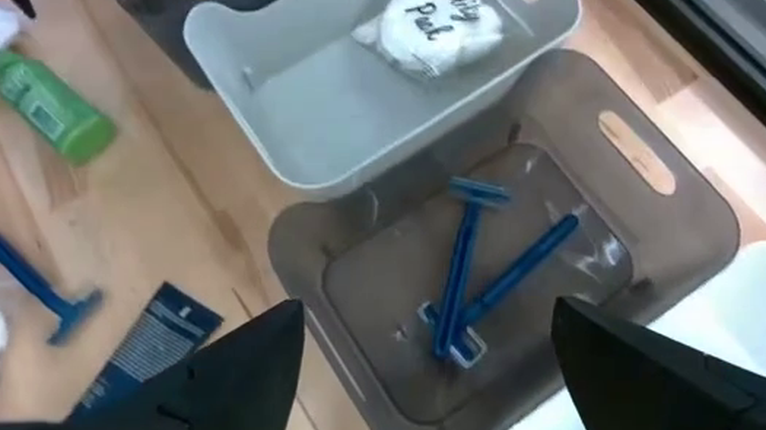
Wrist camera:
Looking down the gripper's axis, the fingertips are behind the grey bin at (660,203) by 15.4 cm.
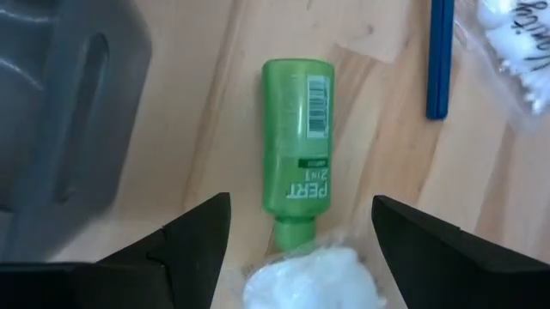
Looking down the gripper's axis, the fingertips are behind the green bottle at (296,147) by 3.5 cm.
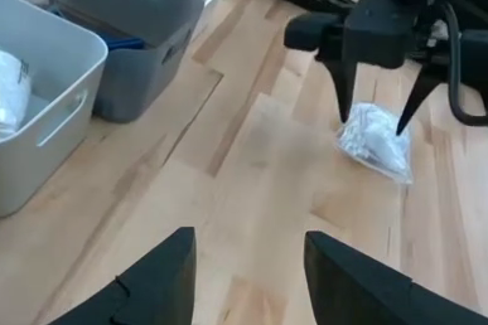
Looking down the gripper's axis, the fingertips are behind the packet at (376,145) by 31.9 cm.
